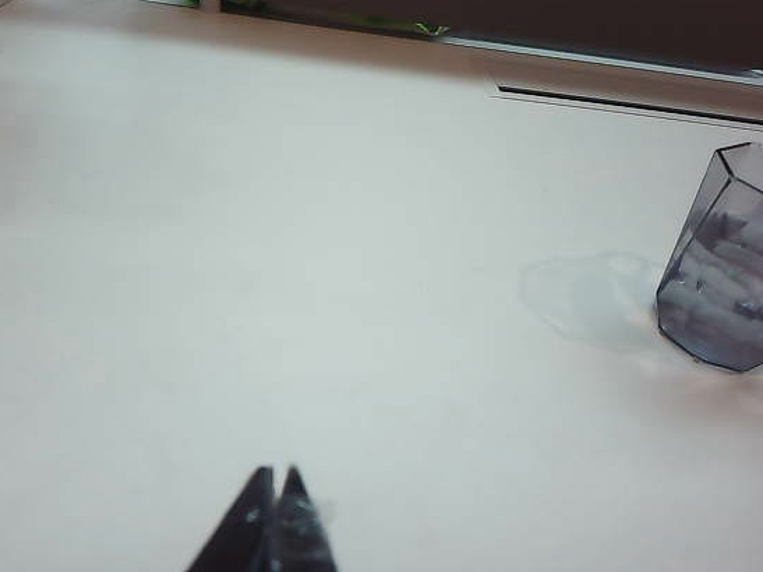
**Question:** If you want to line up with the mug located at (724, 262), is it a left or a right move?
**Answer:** right

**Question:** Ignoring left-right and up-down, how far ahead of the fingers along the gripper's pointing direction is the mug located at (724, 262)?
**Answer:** 21.2 cm

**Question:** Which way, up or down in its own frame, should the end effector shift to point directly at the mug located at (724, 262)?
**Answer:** down

